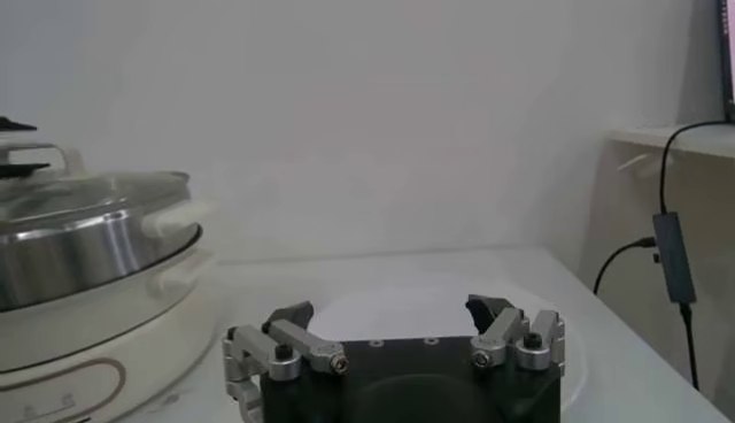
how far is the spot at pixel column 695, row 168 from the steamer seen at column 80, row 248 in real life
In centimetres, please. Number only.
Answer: 90.2
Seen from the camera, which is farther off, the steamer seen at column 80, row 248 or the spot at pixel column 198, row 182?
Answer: spot at pixel column 198, row 182
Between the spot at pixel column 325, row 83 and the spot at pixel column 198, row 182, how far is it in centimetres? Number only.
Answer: 31.9
